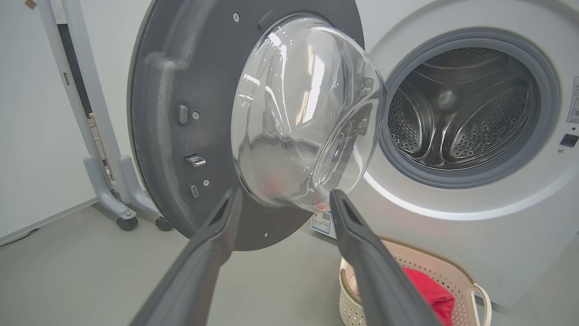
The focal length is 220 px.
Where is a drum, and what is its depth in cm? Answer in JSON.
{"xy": [461, 113], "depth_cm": 70.5}
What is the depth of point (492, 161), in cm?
45.1
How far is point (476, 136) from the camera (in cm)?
70.0
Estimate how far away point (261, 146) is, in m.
0.25
